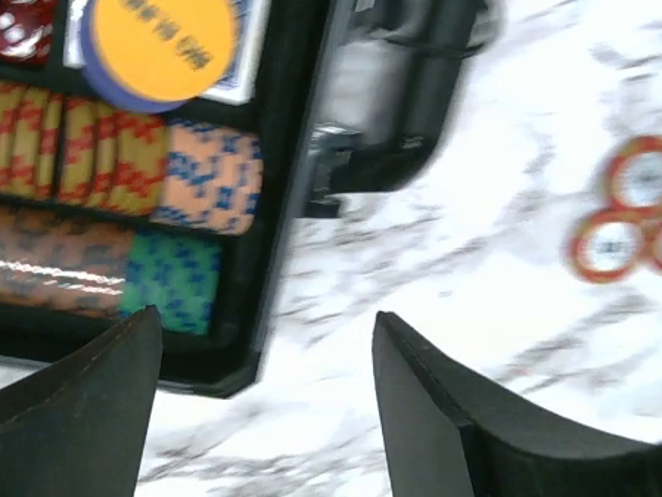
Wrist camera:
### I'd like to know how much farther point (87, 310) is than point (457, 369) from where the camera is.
11.3 cm

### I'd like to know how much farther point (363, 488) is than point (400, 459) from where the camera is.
21.7 cm

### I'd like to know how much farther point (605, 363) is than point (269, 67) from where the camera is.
11.7 cm

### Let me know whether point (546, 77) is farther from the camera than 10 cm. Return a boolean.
True

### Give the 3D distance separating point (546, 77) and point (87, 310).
21.4 cm

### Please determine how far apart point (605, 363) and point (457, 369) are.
25.4 cm

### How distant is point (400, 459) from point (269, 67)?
14.3 cm

